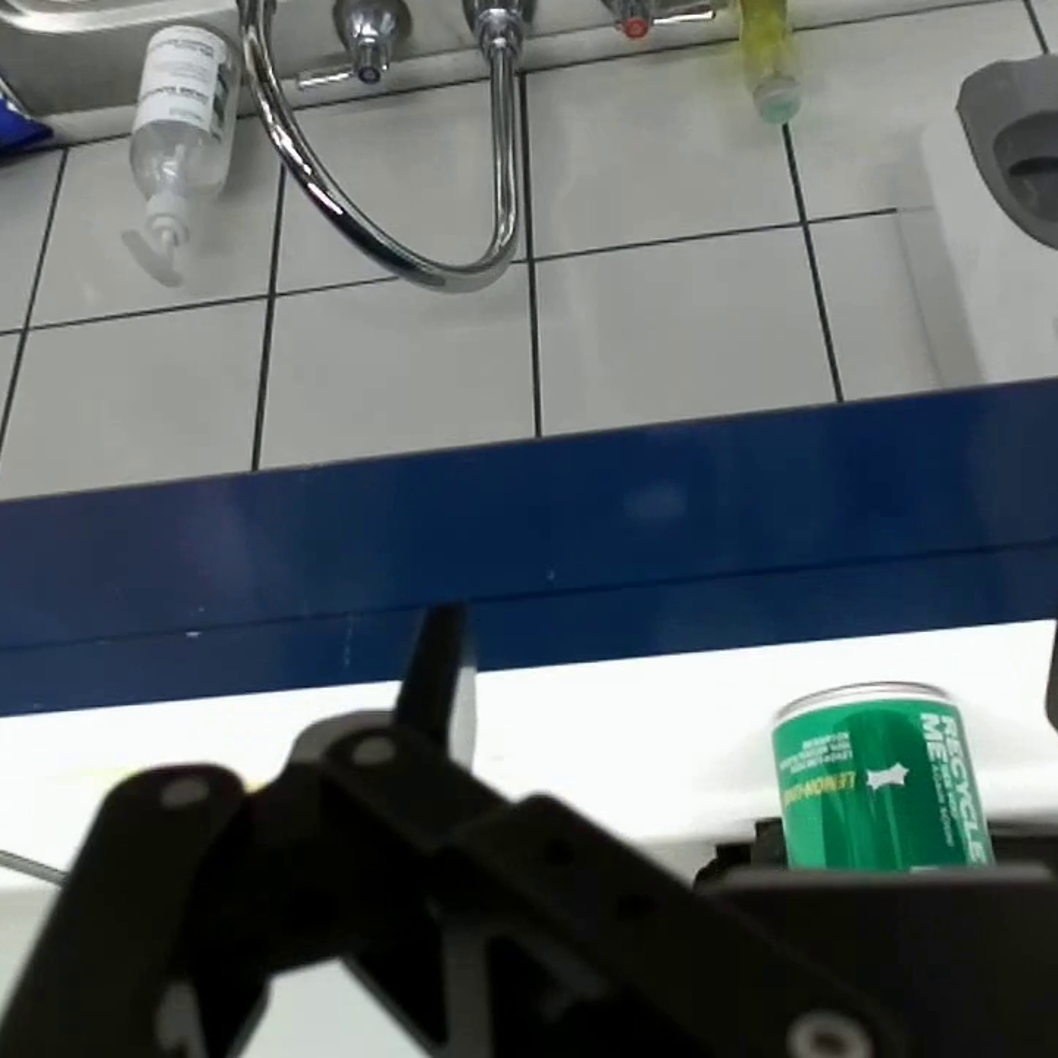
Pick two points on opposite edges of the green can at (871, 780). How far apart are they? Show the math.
Real size: about 5.4 cm
Edge pixels: (781, 791), (971, 769)
Size in pixels = sqrt((971 - 781)^2 + (791 - 769)^2) = 191 px
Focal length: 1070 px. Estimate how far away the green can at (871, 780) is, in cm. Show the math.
Distance = focal length * real size / size in pixels = 1070 * 5.4 / 191 = 30.3 cm
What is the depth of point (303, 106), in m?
0.916
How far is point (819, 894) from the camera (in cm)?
9.3
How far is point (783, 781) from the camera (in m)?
0.318
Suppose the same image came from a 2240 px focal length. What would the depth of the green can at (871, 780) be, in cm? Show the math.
Distance = focal length * real size / size in pixels = 2240 * 5.4 / 191 = 63.3 cm
